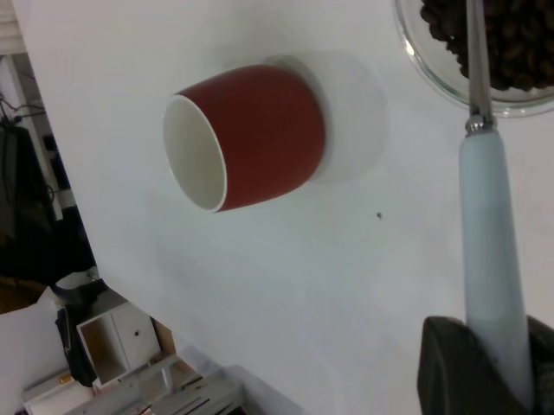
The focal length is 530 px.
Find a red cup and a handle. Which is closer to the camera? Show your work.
Red cup: pixel (245, 131), depth ≈ 32.3 cm
Handle: pixel (495, 310), depth ≈ 10.9 cm
Comparison: 10.9 < 32.3
Closer to the camera: handle
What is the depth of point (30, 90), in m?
1.280
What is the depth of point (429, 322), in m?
0.121
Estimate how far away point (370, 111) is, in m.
0.331
